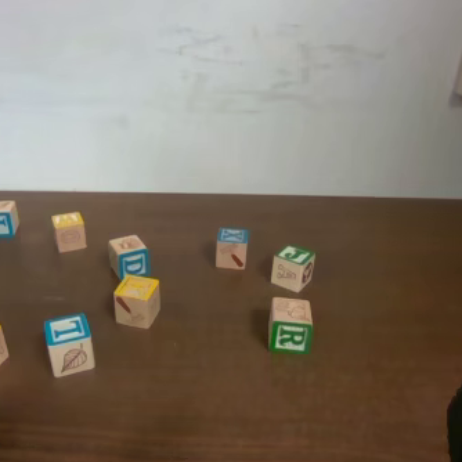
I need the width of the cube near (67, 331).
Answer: 2.9 cm
